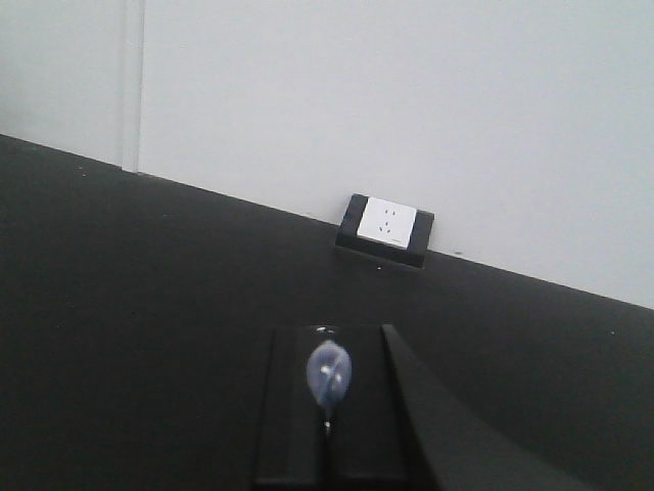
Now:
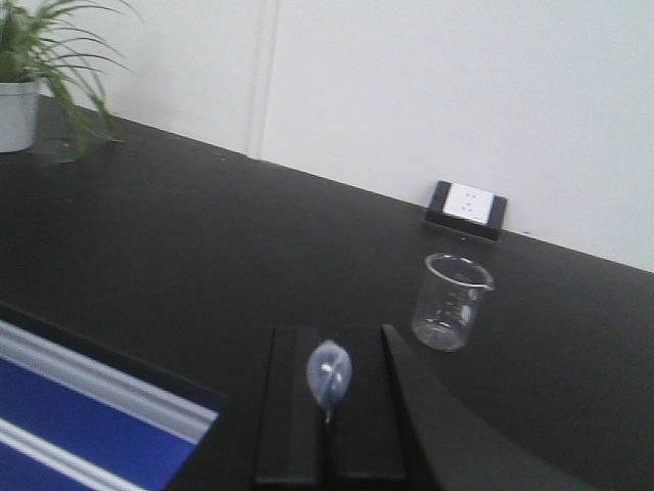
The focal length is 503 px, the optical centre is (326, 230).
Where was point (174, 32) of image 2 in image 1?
[18, 15]
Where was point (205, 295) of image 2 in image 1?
out of view
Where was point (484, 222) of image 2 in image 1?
[406, 246]
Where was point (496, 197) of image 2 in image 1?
[419, 213]
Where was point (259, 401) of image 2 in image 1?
on the gripper
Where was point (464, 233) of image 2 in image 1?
[382, 260]
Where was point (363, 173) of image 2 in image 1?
[263, 186]
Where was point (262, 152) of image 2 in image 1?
[139, 163]
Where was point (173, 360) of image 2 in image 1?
out of view
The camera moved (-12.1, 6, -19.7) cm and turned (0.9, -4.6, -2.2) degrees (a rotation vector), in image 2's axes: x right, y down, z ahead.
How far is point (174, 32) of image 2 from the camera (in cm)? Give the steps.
Same point in image 1: (18, 15)
Lens distortion: small
Corrected for the turn = (18, 15) rotated by (-0.9, 4.6, 2.2) degrees = (81, 23)
Shift in x = 81 - 174 = -93 px
Pixels from centre = 81 - 326 = -245 px
Depth = (focal length · move right - pixels from centre · move ahead) / shift = (503 · (-12.1) - (-245) · (-19.7)) / (-93) = (-6086.3 - 4826.5) / (-93) = -10912.8 / (-93) = 117.3 cm
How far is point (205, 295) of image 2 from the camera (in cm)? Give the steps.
Same point in image 1: out of view, so can't triangulate
Estimated depth ≈ 63.5 cm
